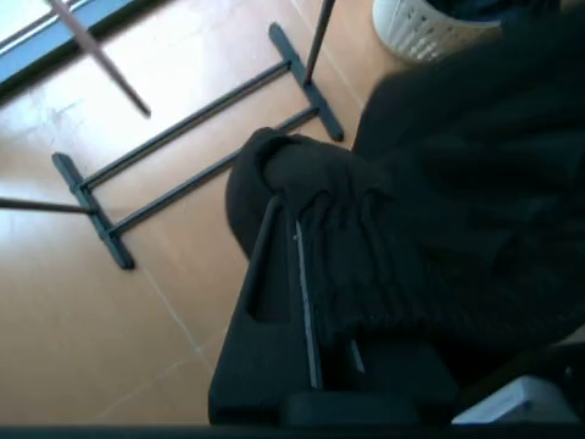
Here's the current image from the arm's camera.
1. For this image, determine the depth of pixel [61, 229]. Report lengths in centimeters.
118.4 cm
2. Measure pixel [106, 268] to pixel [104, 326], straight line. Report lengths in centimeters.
17.4 cm
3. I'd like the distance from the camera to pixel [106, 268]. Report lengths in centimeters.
119.0 cm
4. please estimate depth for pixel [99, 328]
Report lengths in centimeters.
118.5 cm
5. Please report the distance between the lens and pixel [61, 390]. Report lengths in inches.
46.2 in
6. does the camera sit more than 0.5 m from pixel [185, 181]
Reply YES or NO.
YES
